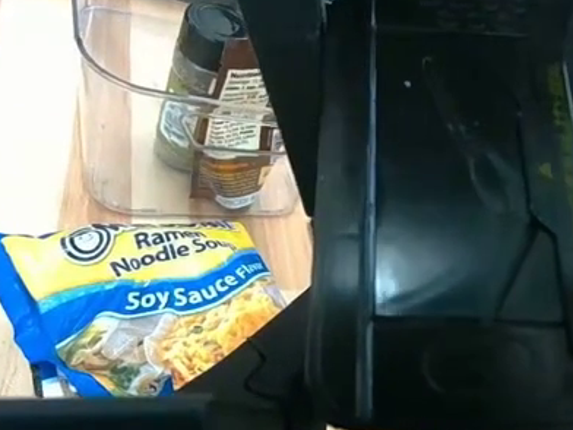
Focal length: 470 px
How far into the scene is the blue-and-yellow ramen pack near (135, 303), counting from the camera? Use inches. I'd say 9.1in.
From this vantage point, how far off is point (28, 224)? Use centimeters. About 28.7cm from the camera.
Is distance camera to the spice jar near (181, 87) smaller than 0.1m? nope
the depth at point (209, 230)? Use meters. Point (209, 230) sits about 0.275m away.
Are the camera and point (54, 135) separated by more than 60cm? nope
